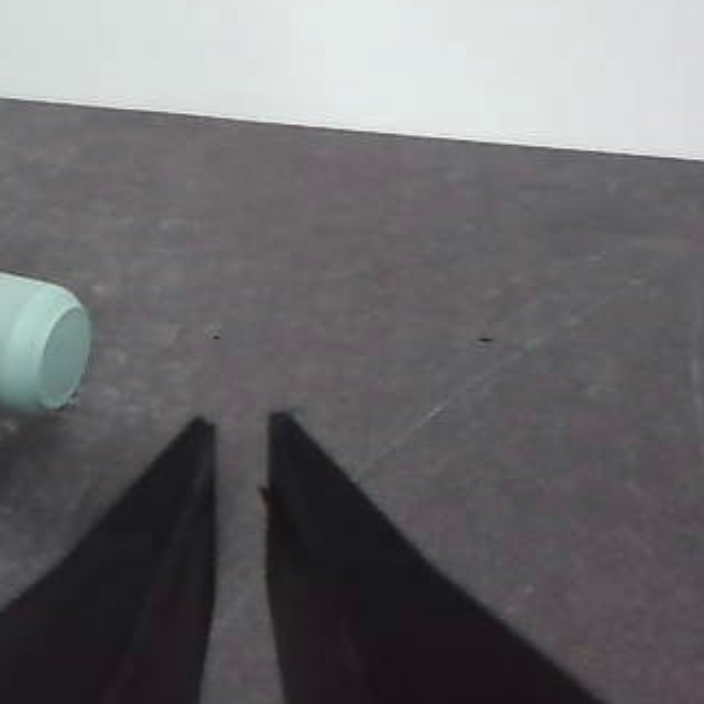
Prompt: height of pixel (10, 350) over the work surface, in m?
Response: 0.115

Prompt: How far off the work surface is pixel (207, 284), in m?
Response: 0.000

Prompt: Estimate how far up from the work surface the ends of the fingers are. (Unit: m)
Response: 0.161

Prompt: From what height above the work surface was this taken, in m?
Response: 0.237

